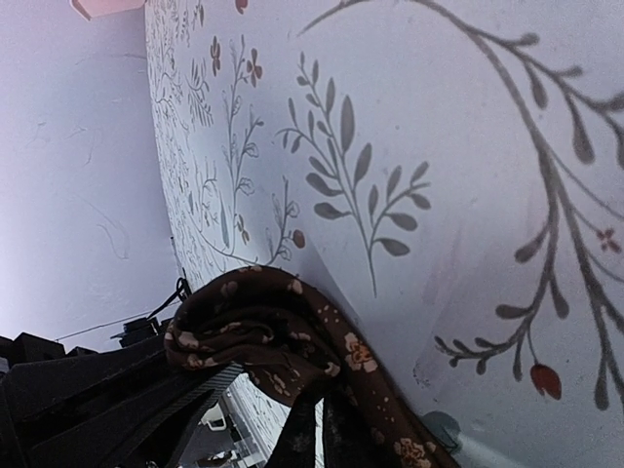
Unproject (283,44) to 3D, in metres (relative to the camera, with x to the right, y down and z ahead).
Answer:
(-0.008, -0.048, 0.077)

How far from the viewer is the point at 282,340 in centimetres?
9.2

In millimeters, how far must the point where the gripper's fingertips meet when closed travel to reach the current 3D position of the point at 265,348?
26

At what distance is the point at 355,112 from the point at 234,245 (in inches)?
4.89

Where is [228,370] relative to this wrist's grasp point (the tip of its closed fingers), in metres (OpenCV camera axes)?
(-0.027, -0.010, 0.000)

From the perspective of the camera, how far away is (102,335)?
66.1cm

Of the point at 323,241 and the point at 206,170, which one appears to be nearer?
the point at 323,241

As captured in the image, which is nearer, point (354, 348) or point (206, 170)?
point (354, 348)

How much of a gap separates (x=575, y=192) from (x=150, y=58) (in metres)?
0.477

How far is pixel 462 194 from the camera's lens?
0.045 m

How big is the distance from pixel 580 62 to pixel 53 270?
756 mm

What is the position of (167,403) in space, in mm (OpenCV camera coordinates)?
(-42, 49, 80)

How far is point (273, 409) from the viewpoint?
22.0 cm

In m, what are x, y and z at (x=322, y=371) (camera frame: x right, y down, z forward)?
(0.002, 0.037, 0.082)

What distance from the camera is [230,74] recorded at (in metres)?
0.115

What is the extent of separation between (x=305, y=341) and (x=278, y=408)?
14.5 centimetres

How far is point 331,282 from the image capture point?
8.8 cm

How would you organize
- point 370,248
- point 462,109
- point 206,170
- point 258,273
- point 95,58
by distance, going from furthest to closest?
point 95,58
point 206,170
point 258,273
point 370,248
point 462,109

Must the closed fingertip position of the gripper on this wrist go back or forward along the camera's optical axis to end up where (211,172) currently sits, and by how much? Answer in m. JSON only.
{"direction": "forward", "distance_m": 0.086}

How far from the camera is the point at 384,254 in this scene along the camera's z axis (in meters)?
0.065

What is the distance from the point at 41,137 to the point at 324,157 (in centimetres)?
59.1

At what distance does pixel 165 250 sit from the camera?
0.665 meters

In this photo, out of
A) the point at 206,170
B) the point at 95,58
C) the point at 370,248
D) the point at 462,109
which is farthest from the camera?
the point at 95,58

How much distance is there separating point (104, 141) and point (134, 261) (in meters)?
0.265

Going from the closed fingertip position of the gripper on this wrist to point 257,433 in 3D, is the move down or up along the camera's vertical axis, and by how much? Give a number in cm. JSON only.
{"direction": "down", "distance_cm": 20.4}

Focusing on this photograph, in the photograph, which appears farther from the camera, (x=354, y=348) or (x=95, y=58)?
(x=95, y=58)

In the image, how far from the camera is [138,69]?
18.15 inches
